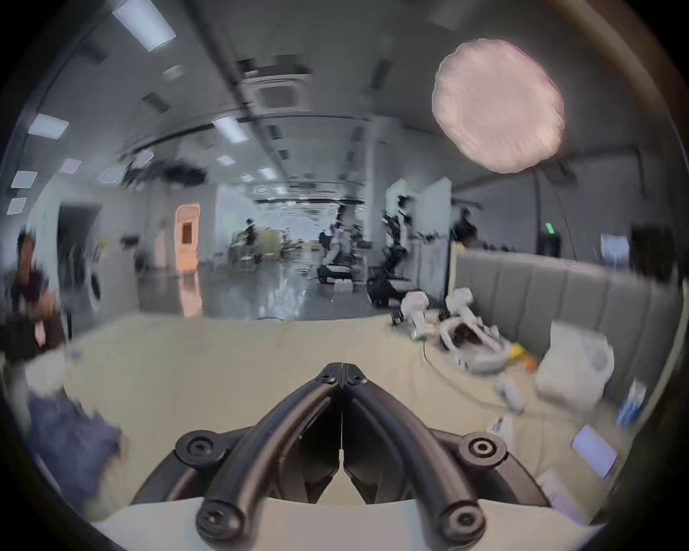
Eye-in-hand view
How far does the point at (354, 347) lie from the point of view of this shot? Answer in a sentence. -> I'd estimate 0.71 m.
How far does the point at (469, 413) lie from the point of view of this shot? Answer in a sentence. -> I'd estimate 0.34 m.
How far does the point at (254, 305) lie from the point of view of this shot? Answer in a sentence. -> I'd estimate 2.77 m.
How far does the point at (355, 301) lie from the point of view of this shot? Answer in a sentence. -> I'd estimate 2.94 m.
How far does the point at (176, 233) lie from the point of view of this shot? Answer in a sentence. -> I'd estimate 5.44 m.
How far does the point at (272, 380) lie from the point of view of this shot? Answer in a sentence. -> I'd estimate 0.50 m.
